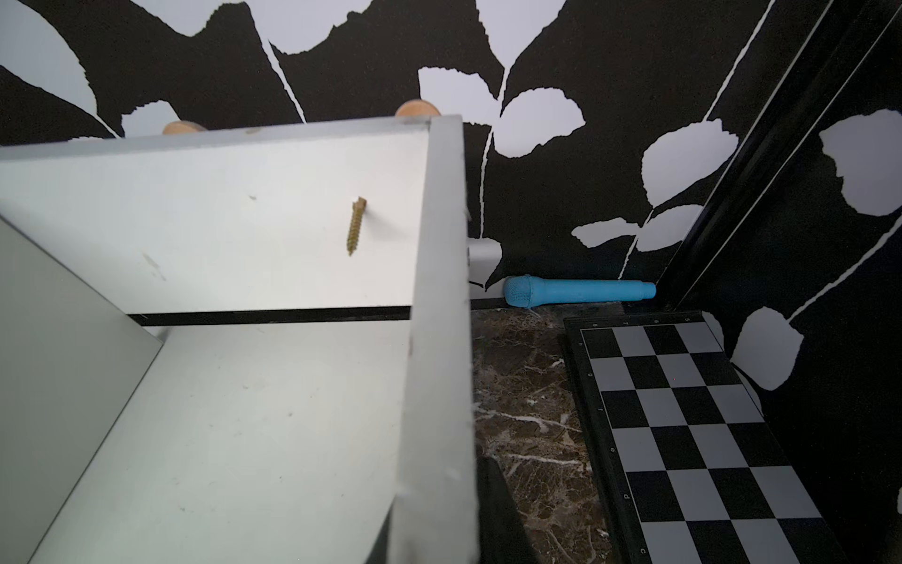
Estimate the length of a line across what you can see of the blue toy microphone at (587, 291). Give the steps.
Actual size ≈ 23.9 cm
Opposite edges: (503, 291), (656, 291)
Apparent size = 656 − 503 = 153 px
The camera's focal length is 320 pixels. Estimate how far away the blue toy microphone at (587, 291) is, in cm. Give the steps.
Distance from the camera = focal length × actual size / apparent size = 320 × 23.9 / 153 = 50.0 cm
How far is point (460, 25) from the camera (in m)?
0.267
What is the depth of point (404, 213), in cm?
12.8
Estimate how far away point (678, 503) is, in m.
0.299
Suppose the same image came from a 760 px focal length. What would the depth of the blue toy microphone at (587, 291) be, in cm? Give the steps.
Distance from the camera = focal length × actual size / apparent size = 760 × 23.9 / 153 = 118.7 cm
